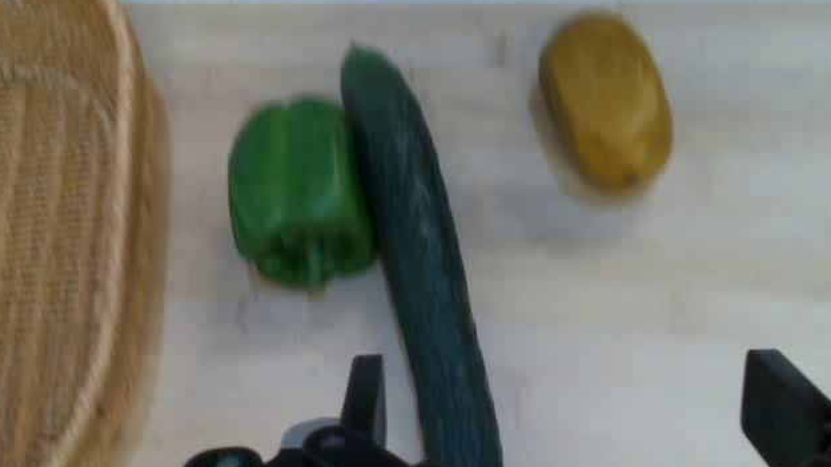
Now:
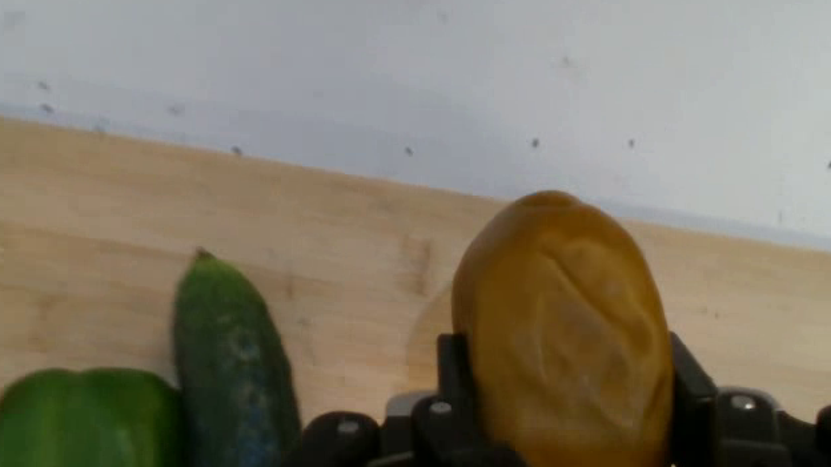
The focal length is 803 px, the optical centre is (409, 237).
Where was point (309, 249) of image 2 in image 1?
[422, 50]
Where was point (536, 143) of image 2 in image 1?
out of view
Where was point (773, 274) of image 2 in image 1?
[750, 19]
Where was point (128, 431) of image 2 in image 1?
[327, 123]
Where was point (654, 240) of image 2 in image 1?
[664, 9]
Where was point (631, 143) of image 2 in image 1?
out of view
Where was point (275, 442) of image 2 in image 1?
[416, 137]
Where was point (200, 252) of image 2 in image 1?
[352, 45]
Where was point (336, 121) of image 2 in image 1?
out of view
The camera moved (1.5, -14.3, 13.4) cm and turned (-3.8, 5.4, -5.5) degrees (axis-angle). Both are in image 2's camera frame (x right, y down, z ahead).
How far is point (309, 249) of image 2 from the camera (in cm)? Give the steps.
Match in image 1: (422, 50)
Lens distortion: small
With the camera's turn undone = (422, 50) rotated by (3.8, -5.4, 5.5) degrees = (367, -9)
Parallax in y = -9 - 249 = -258 px
Pixels from centre = -9 - 237 = -246 px
Depth = (focal length * move down - pixels from centre * move ahead) / parallax = (803 * (-14.3) - (-246) * 13.4) / (-258) = (-11482.9 - (-3296.4)) / (-258) = -8186.5 / (-258) = 31.7 cm
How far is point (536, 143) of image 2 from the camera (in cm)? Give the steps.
Match in image 1: out of view, so can't triangulate
Depth ~ 34.4 cm
